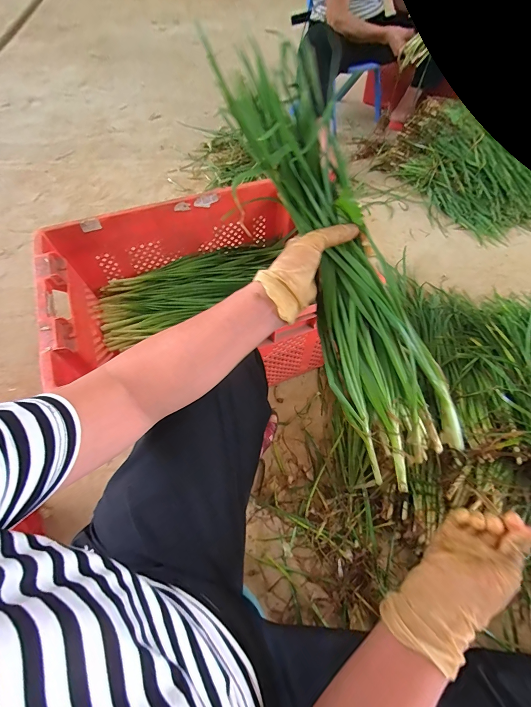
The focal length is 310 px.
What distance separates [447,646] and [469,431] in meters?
0.426

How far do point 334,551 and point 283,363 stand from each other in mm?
392

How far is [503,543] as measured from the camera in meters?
0.300

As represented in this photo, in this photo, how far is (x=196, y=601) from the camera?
0.310 metres

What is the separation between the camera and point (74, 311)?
1.887 ft

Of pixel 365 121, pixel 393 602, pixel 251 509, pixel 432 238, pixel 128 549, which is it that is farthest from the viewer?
pixel 365 121

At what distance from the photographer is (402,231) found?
1.136 metres

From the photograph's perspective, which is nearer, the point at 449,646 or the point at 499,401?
the point at 449,646

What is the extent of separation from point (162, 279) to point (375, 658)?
77.5 cm

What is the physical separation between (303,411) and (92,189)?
124.8cm

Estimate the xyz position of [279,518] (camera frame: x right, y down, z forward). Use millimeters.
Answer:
(30, 347, 654)

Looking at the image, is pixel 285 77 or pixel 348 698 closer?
pixel 348 698

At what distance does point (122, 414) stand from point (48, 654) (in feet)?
0.544

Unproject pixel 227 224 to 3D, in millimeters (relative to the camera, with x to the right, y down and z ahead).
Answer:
(-99, -341, 817)

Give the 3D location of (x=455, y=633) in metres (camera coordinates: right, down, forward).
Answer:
(0.165, 0.243, 0.269)

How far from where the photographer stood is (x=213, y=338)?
31.9 centimetres

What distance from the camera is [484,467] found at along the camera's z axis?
0.557m

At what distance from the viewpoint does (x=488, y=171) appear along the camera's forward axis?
44.30 inches

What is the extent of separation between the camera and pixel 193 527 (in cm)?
35.5

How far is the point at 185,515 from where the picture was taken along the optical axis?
35.4 cm

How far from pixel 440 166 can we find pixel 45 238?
1.356 meters

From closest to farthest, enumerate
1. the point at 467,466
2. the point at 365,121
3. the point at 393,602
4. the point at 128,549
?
the point at 393,602 → the point at 128,549 → the point at 467,466 → the point at 365,121

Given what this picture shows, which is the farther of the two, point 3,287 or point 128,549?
point 3,287
